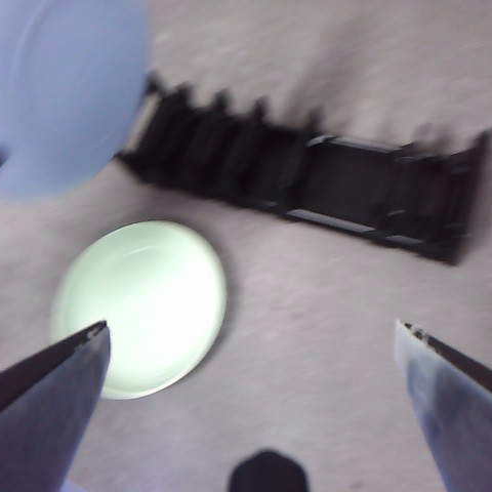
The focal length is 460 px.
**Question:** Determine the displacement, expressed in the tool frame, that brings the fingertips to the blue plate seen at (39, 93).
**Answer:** left 13.7 centimetres, then up 5.6 centimetres, then forward 18.6 centimetres

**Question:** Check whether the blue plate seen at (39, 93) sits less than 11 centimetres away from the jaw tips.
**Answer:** no

